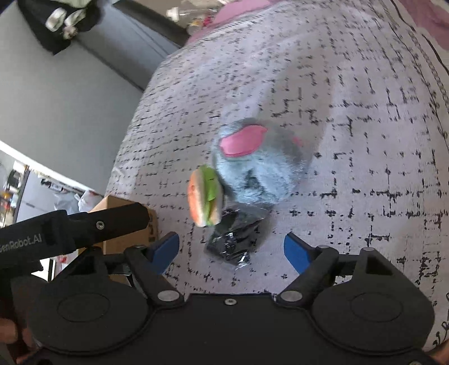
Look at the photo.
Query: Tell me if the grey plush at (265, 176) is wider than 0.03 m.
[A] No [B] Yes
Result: B
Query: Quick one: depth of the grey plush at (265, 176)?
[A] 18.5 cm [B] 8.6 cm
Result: A
